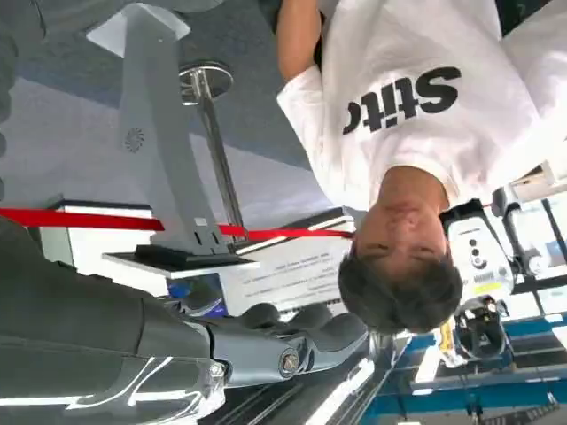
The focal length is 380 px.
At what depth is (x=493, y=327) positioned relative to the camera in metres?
1.874

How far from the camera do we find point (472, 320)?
187.4 cm

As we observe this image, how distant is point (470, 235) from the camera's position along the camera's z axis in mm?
1740

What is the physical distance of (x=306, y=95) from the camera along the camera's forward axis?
0.823 meters
